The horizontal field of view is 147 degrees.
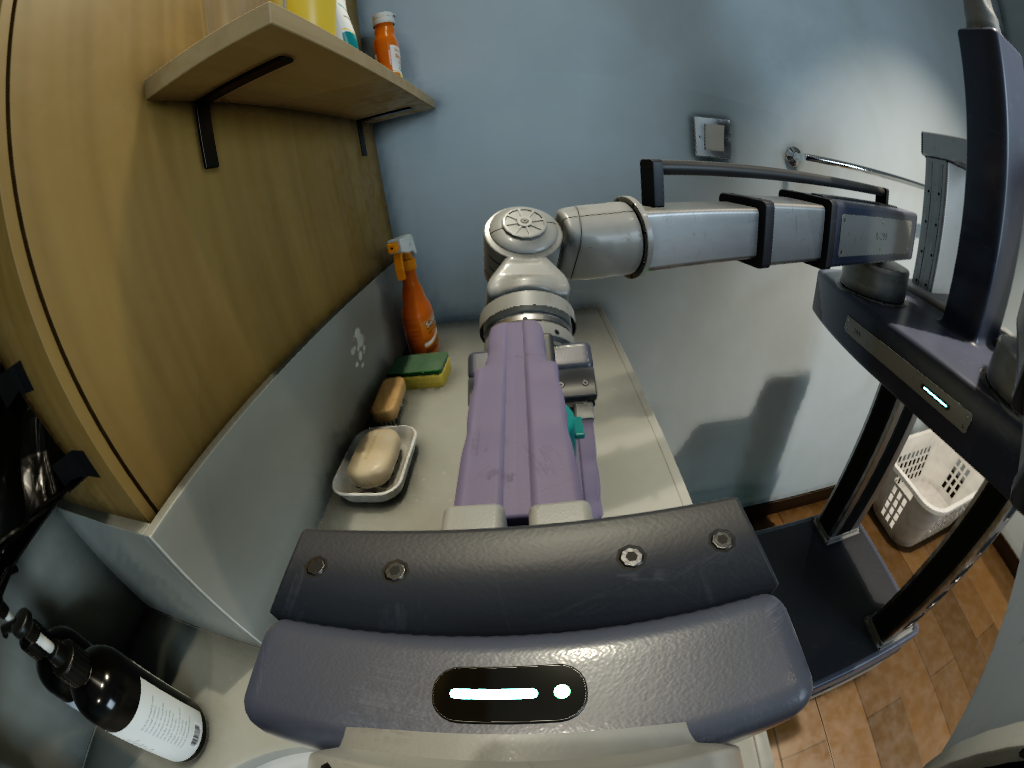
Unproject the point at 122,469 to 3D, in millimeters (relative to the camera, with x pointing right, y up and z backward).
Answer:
(-257, -57, -169)

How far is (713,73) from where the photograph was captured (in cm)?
55.1

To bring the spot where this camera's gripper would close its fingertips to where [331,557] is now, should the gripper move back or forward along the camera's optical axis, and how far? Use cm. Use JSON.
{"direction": "back", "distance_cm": 10.8}

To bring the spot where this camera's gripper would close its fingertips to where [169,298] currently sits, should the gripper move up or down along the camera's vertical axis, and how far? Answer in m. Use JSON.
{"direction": "up", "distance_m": 0.047}

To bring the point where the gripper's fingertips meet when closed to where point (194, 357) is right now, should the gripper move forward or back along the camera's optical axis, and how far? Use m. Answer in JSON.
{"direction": "forward", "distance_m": 0.083}

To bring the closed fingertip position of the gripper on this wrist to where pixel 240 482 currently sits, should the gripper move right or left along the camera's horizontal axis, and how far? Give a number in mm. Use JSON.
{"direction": "left", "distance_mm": 235}

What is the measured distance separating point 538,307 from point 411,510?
269 millimetres

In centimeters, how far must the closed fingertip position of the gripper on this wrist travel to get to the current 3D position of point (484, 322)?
11.8

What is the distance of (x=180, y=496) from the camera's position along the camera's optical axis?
0.208 meters

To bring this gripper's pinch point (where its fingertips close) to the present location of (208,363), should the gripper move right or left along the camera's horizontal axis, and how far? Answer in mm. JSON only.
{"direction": "left", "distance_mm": 257}

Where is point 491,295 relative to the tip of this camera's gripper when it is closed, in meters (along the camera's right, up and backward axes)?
(-0.016, 0.043, -0.104)

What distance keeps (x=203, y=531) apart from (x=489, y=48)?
0.831 meters

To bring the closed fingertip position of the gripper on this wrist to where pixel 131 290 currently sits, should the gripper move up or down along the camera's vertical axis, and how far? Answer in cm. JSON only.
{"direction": "up", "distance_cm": 4.7}

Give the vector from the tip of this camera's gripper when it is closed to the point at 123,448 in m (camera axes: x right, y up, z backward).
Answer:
(-0.259, -0.061, -0.004)

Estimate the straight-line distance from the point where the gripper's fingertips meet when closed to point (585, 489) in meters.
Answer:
0.110

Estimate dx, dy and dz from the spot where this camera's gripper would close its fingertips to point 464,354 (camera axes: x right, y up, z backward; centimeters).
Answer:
(-8.8, 3.4, -54.4)

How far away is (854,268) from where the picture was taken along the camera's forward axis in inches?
17.96

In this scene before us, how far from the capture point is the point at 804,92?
0.534 meters

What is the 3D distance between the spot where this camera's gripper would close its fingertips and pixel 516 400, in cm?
5.9

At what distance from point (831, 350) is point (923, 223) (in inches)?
20.03
